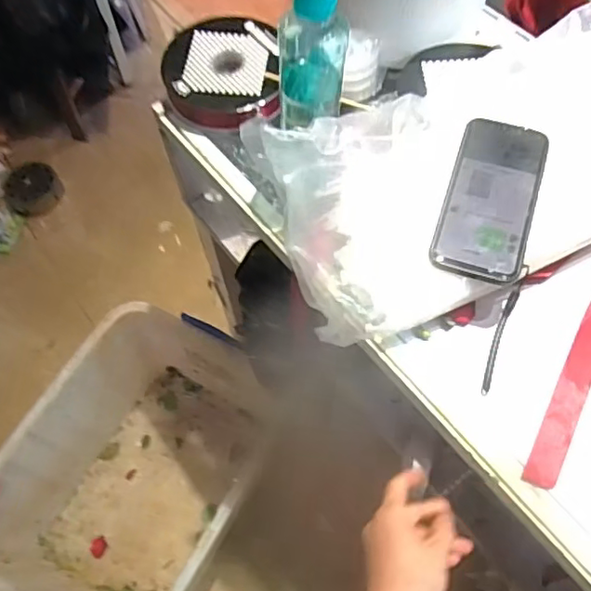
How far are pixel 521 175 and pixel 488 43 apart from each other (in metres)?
0.28

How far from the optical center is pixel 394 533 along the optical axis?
0.47m

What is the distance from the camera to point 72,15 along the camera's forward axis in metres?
1.54

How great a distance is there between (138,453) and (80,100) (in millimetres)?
1066

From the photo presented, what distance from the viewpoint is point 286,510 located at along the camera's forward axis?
119.9 cm

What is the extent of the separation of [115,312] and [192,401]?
33.4cm

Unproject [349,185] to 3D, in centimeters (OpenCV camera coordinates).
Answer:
(5.2, -10.6, 56.8)

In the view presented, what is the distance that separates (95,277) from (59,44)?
2.138ft

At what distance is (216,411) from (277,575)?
1.184ft

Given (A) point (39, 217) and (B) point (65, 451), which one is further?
(A) point (39, 217)

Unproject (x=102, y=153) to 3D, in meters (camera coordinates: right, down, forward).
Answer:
(-0.557, -0.409, 1.698)

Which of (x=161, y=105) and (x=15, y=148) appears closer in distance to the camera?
(x=161, y=105)

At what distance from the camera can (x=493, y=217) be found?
0.51 metres

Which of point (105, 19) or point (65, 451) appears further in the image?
point (105, 19)

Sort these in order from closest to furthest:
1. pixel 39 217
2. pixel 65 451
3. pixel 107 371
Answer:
pixel 65 451, pixel 107 371, pixel 39 217

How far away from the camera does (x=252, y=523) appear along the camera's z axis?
1.21m

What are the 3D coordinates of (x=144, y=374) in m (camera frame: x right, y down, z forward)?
(-0.337, 0.177, 1.315)

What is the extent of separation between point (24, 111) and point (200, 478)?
4.005ft

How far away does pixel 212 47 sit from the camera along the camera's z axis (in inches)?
26.53

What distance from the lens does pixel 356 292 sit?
1.725 ft

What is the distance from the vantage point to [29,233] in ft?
5.14

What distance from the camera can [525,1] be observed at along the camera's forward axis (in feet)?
2.88

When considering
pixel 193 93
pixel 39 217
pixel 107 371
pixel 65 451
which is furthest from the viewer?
pixel 39 217
